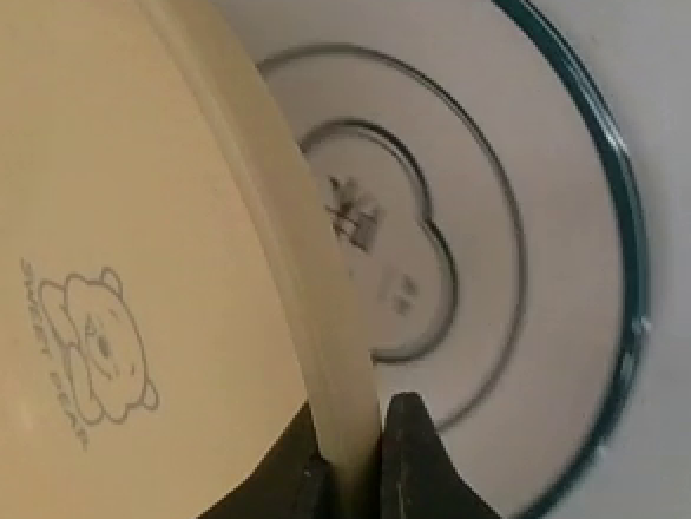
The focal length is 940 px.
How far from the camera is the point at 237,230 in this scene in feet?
0.517

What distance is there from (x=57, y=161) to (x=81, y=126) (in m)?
0.014

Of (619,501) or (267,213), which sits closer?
(267,213)

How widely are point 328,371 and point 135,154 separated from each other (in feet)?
0.240

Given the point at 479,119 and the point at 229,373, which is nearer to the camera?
the point at 229,373

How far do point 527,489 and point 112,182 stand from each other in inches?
5.81

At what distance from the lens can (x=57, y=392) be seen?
0.704 feet

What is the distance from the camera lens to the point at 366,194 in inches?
10.64

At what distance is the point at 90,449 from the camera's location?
21.0 centimetres

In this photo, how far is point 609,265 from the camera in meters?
0.233

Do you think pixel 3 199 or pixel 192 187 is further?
pixel 3 199

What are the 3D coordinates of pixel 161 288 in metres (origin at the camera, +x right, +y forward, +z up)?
(-0.035, 0.179, -0.006)

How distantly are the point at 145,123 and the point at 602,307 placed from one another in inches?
5.06

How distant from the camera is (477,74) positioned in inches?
9.53

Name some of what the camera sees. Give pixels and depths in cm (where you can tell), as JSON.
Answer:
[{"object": "tan-yellow plate", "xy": [22, 215], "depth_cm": 20.6}, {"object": "thin dark ring", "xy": [468, 215]}]

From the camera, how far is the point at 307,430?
0.122 meters

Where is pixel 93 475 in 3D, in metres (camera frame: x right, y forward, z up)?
(-0.056, 0.211, -0.048)

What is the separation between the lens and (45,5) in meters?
0.171
